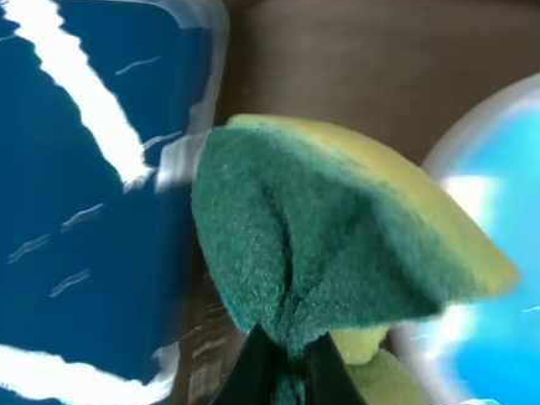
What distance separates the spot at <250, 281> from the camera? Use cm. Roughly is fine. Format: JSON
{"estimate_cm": 10}
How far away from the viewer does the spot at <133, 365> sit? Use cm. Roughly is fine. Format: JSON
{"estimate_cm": 19}
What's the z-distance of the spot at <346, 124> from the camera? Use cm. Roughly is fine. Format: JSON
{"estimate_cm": 18}
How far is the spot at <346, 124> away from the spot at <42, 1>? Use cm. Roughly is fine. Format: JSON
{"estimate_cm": 15}
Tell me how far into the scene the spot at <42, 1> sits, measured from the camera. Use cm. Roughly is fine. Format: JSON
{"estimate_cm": 18}
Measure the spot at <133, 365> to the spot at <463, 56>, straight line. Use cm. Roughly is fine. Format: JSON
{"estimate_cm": 21}
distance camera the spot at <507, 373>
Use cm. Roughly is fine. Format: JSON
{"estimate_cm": 19}
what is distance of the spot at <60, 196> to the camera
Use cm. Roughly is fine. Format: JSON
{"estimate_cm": 19}
